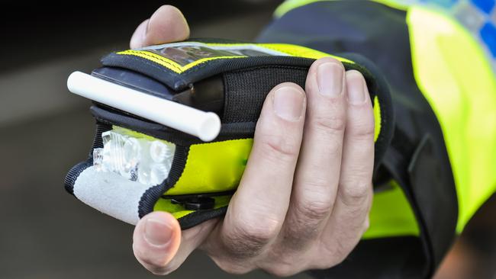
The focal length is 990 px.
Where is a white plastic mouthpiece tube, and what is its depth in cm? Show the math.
Location: (146, 105)
Endpoints: (67, 79), (220, 129)
Apparent size = √((220 − 67)² + (129 − 79)²) = 161 px
Real size ≈ 6.9 cm
Depth = focal length × real size / apparent size = 990 × 6.9 / 161 = 42.4 cm
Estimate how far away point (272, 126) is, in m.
0.47
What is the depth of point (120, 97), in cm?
43.5
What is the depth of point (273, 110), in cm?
46.9
